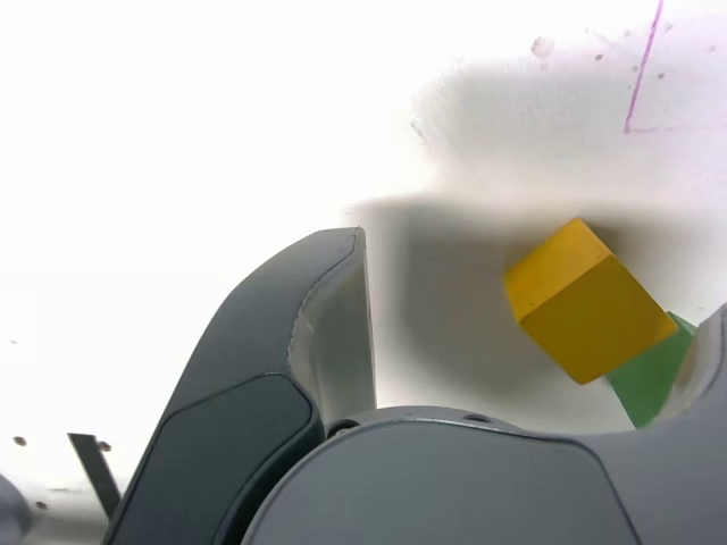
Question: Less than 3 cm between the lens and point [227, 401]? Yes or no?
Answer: no

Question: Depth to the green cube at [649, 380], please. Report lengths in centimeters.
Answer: 18.4 cm

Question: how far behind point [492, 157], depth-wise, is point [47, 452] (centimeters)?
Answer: 12.4 cm

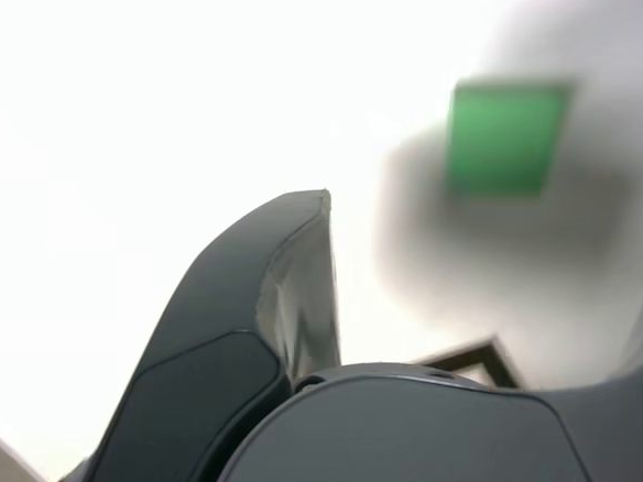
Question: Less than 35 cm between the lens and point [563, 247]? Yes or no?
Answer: yes

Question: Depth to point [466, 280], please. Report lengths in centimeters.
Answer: 24.4 cm

